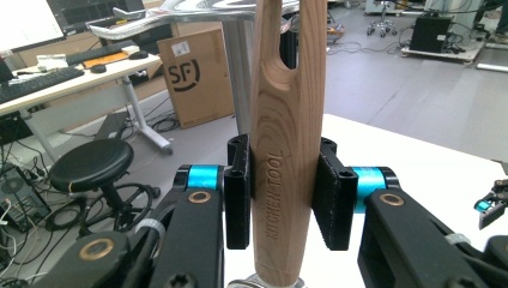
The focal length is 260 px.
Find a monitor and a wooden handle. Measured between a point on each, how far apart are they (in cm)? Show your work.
Monitor: pixel (30, 29), depth ≈ 121.8 cm
Wooden handle: pixel (288, 90), depth ≈ 8.3 cm
Offset across the image ≈ 118.6 cm
Depth offset = 121.8 − 8.3 = 113.5 cm
Distance = √(offset across the image² + depth offset²) = √(118.6² + 113.5²) = 164.2 cm
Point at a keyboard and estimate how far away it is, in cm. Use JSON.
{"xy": [14, 91], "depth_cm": 114.3}
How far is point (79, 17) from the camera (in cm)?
141.9
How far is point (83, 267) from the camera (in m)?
0.052
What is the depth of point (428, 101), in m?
2.051
